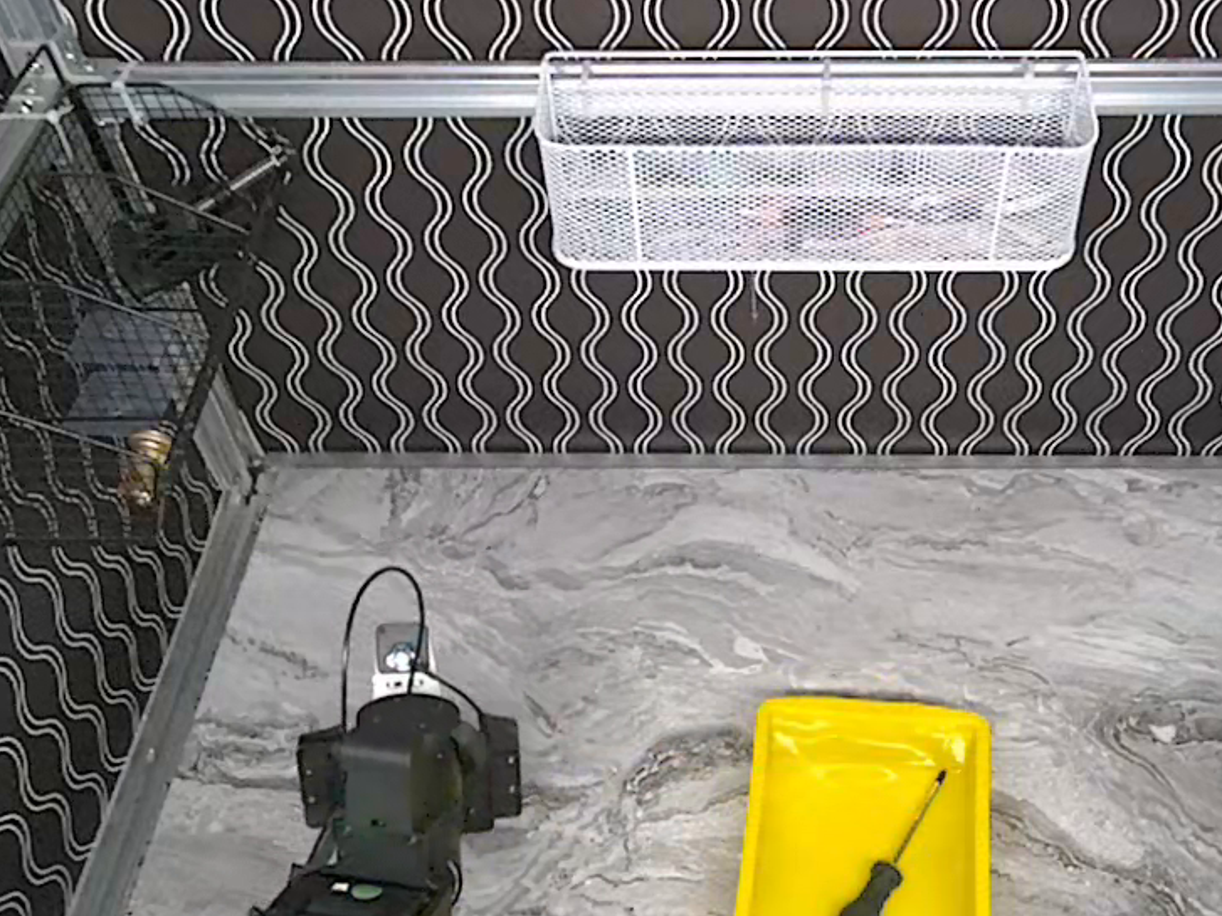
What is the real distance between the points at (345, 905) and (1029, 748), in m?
0.574
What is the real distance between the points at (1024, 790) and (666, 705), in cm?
30.3
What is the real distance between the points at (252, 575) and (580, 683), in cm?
33.5
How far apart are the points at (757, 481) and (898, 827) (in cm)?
39.0
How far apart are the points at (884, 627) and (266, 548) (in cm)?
57.6
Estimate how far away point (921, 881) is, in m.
0.960
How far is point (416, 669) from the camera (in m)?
0.758
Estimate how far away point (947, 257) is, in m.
0.933
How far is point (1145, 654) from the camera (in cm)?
109.2
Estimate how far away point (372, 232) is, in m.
1.073
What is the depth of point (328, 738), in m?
0.813
